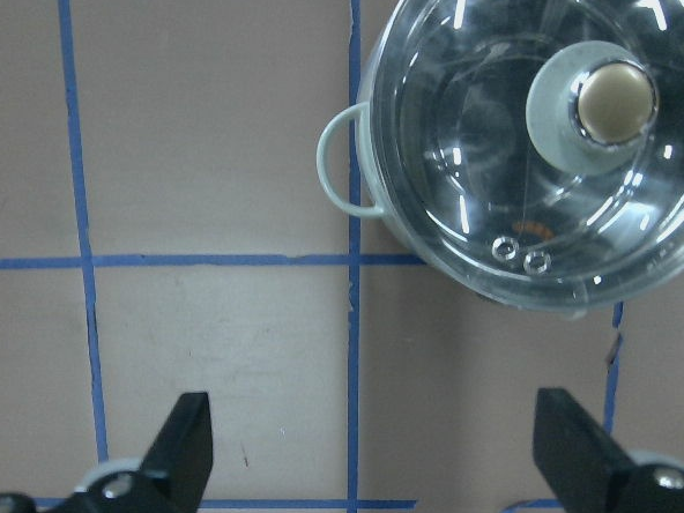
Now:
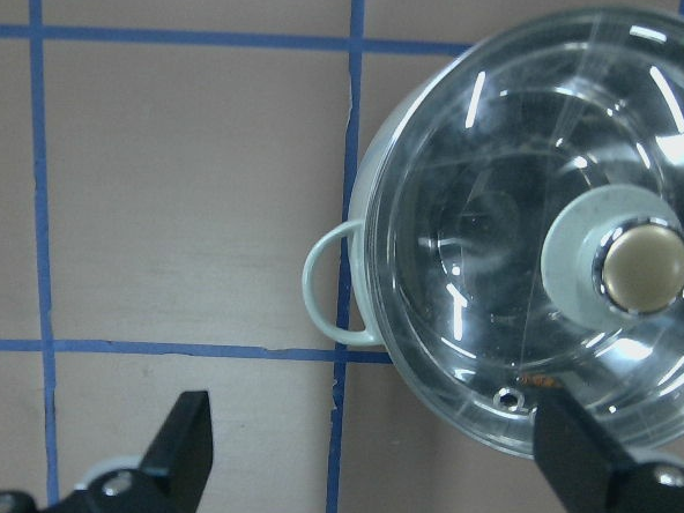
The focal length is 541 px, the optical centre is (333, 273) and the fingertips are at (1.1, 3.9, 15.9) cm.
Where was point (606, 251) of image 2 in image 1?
[578, 93]
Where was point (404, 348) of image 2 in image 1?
[409, 214]
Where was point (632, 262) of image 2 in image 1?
[601, 97]
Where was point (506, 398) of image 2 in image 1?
[502, 246]
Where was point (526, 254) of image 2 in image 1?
[519, 145]
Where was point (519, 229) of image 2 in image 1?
[512, 123]
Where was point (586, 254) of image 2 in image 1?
[563, 102]
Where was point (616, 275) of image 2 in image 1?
[589, 112]
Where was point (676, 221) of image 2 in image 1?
[639, 65]
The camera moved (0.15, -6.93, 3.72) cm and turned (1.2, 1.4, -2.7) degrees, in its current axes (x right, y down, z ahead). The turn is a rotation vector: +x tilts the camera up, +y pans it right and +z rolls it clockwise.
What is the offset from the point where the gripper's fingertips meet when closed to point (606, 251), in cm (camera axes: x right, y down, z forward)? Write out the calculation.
Same point in image 1: (578, 93)
Lens distortion: small
Without the rotation = (578, 93) rotated by (-1.2, -1.4, 2.7) degrees = (568, 119)
Shift in y = 119 - 251 = -132 px
Pixels from centre = 119 - 273 = -154 px
Depth = (focal length * move down - pixels from centre * move ahead) / shift = (541 * (-6.93) - (-154) * 3.72) / (-132) = (-3749.13 - (-572.88)) / (-132) = -3176.25 / (-132) = 24.1 cm
Right of the camera = (x - centre x) * depth / focal length = (606 - 333) * 24.1 / 541 = 12.2 cm
Down from the camera = (y - centre y) * depth / focal length = (251 - 273) * 24.1 / 541 = -1.0 cm
From the fingertips = (right, down, depth) - fingertips = (12.2, -1.0, 24.1) - (1.1, 3.9, 15.9) = (11.1, -4.9, 8.2) cm
Between the fingers? no
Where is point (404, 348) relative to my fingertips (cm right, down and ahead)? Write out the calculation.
Same point in image 1: (409, 214)
Lens distortion: small
Without the rotation = (409, 214) rotated by (-1.2, -1.4, 2.7) degrees = (398, 229)
Shift in y = 229 - 348 = -119 px
Pixels from centre = 229 - 273 = -44 px
Depth = (focal length * move down - pixels from centre * move ahead) / shift = (541 * (-6.93) - (-44) * 3.72) / (-119) = (-3749.13 - (-163.68)) / (-119) = -3585.45 / (-119) = 30.1 cm
Right of the camera = (x - centre x) * depth / focal length = (404 - 333) * 30.1 / 541 = 4.0 cm
Down from the camera = (y - centre y) * depth / focal length = (348 - 273) * 30.1 / 541 = 4.2 cm
From the fingertips = (right, down, depth) - fingertips = (4.0, 4.2, 30.1) - (1.1, 3.9, 15.9) = (2.9, 0.3, 14.2) cm
Between the fingers? no
